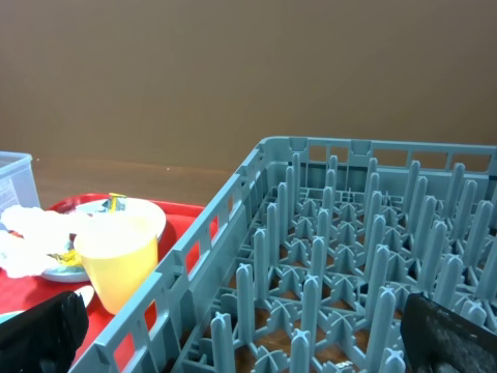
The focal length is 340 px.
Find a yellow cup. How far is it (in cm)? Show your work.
Pixel: (116, 241)
Endpoints: (90, 280), (145, 221)
Span in the image = √((145 - 90)² + (280 - 221)²) = 81 px
True span ≈ 7.4 cm
Distance from the camera = focal length · true span / span in the image = 340 · 7.4 / 81 = 31.1 cm
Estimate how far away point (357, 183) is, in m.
0.508
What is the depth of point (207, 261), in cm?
31.9
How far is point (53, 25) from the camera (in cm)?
67.5
